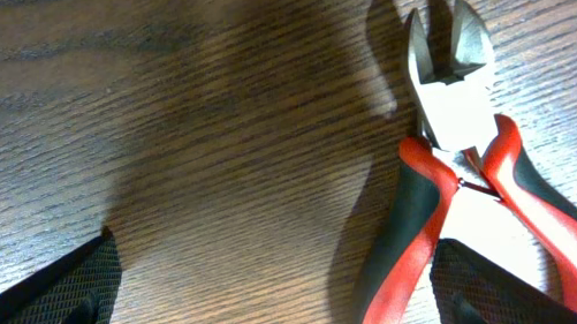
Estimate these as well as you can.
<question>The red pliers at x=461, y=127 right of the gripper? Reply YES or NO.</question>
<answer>YES</answer>
